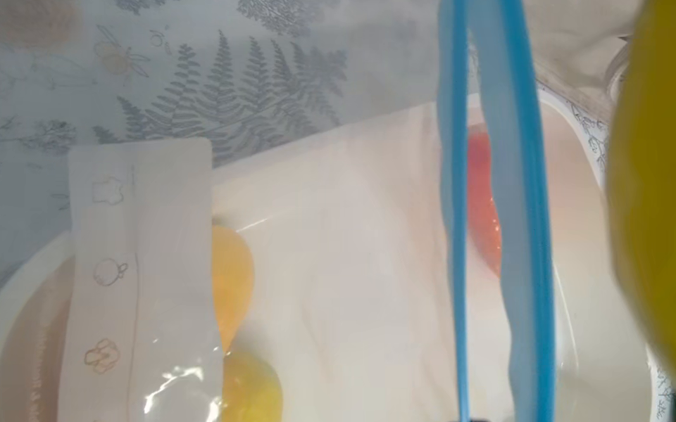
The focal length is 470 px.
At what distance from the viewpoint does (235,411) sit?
26.3 centimetres

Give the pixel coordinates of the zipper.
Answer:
(453, 48)

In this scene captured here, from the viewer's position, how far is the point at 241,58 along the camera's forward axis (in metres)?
0.317

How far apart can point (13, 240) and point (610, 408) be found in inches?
15.88

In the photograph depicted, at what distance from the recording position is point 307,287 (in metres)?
0.305

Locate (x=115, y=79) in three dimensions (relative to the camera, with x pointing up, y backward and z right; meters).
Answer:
(0.068, -0.293, -0.115)

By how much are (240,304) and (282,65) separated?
0.480 feet

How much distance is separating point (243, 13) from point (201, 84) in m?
0.053

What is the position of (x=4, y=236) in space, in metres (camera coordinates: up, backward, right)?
(-0.009, -0.272, -0.150)

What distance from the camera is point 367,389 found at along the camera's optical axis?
320 mm

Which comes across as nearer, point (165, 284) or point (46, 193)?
point (165, 284)

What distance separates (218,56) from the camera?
312 millimetres

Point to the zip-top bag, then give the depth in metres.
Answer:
(216, 63), 0.312 metres

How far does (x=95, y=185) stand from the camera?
0.686 ft

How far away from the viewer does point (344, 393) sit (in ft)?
1.037

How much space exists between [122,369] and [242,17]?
20.5 cm

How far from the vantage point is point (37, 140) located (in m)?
0.279
